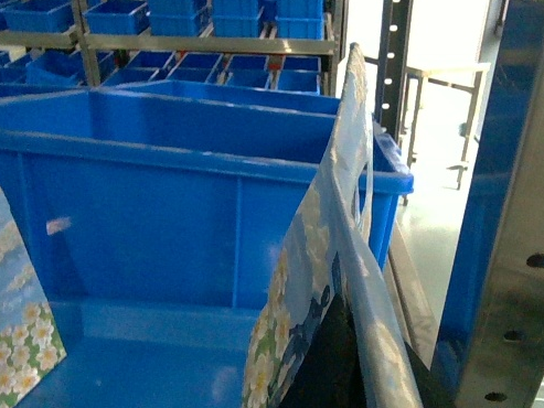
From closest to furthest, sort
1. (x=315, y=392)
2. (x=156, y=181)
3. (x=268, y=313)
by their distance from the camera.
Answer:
(x=315, y=392) → (x=268, y=313) → (x=156, y=181)

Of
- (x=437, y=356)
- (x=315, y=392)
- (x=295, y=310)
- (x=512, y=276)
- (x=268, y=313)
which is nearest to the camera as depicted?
(x=315, y=392)

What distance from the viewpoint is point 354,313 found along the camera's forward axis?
82 mm

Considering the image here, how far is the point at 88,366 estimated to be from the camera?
38.1 cm

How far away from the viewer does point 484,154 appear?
0.22 m

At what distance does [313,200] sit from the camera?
12.9 centimetres

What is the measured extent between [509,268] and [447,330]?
2.90 inches

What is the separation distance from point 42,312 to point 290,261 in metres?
0.30

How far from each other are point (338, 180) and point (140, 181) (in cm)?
29.4

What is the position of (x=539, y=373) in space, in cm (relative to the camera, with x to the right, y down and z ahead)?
(15.2, 9.7, 23.7)

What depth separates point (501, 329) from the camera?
22.8cm

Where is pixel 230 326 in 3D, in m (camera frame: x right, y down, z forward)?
(-0.037, 0.111, 0.403)

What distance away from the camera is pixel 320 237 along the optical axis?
4.68 inches

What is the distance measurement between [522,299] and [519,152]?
8.2 cm

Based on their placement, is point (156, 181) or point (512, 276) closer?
point (512, 276)

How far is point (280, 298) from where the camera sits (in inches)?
6.10

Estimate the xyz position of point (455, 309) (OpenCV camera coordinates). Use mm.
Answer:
(110, 63, 255)

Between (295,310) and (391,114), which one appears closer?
(295,310)

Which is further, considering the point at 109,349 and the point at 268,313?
the point at 109,349

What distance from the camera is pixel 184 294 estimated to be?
1.357ft

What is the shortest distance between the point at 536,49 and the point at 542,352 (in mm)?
163

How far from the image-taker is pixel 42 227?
0.41 metres

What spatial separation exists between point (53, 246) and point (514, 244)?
0.38m
